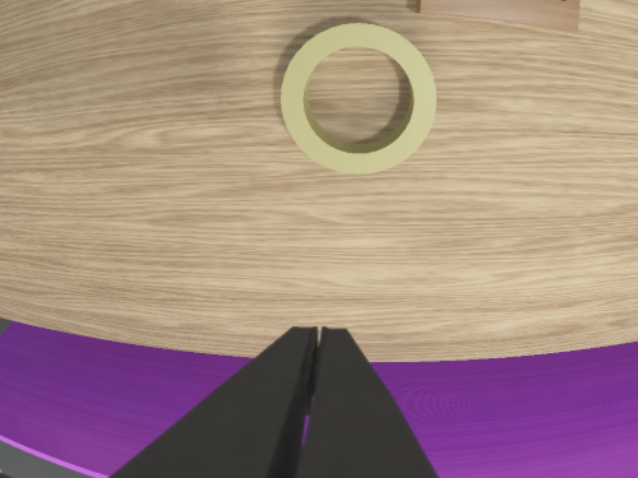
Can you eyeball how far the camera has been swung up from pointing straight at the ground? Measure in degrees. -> Approx. 31°.
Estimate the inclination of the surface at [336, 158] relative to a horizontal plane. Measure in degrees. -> Approx. 0°.
